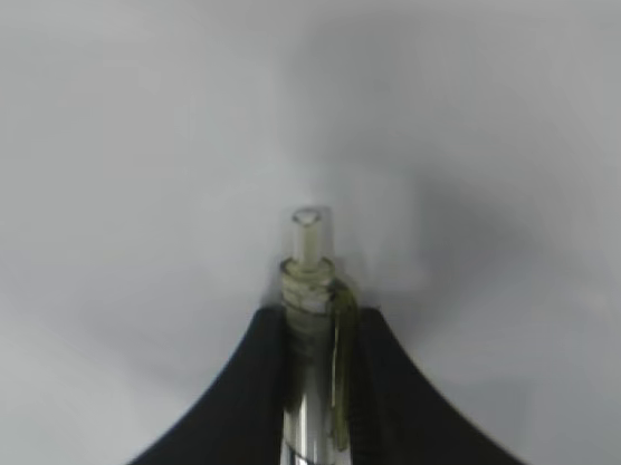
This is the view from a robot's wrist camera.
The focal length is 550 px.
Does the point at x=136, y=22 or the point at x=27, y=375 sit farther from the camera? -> point at x=27, y=375
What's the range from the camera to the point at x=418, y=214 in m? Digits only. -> 0.104
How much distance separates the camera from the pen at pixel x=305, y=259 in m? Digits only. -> 0.105
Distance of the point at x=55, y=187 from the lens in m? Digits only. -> 0.108
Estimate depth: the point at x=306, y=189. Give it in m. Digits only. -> 0.104
